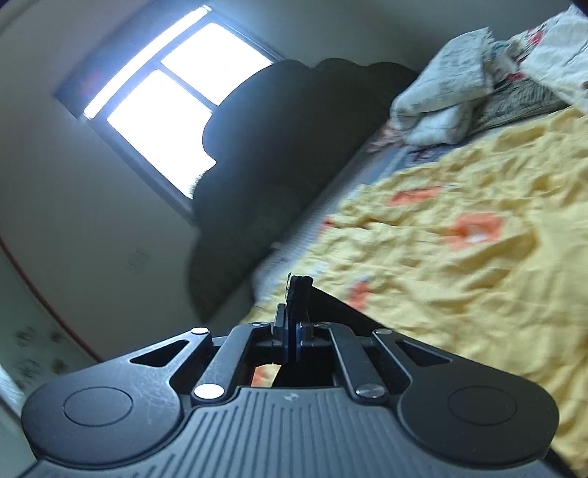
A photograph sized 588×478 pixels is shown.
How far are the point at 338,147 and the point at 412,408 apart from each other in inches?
62.25

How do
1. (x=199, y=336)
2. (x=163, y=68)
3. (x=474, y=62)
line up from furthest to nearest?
(x=163, y=68)
(x=474, y=62)
(x=199, y=336)

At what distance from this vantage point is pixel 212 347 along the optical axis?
0.275 feet

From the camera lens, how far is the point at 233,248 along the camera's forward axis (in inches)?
57.62

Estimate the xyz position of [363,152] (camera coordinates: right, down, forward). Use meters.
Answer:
(0.397, -0.573, 1.496)

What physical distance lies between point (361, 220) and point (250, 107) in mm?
1155

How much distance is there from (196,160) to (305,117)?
679mm

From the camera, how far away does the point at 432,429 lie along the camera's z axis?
0.042 meters

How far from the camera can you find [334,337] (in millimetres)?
85

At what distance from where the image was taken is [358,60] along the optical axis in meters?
1.523

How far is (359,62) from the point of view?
1526 mm

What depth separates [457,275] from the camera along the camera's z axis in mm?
255

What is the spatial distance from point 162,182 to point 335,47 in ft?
4.706

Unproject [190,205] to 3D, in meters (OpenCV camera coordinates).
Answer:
(-0.596, -0.258, 1.478)

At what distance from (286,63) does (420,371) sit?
181.2cm

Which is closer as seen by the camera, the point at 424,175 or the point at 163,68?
the point at 424,175

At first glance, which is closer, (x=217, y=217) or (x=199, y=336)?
(x=199, y=336)

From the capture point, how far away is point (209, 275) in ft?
4.806

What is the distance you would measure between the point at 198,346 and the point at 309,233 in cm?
112.2

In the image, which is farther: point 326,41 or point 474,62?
point 326,41

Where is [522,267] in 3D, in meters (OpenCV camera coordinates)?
(0.201, 0.015, 0.182)

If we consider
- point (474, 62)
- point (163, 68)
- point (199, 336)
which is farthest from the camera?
point (163, 68)

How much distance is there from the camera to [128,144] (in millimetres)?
1384
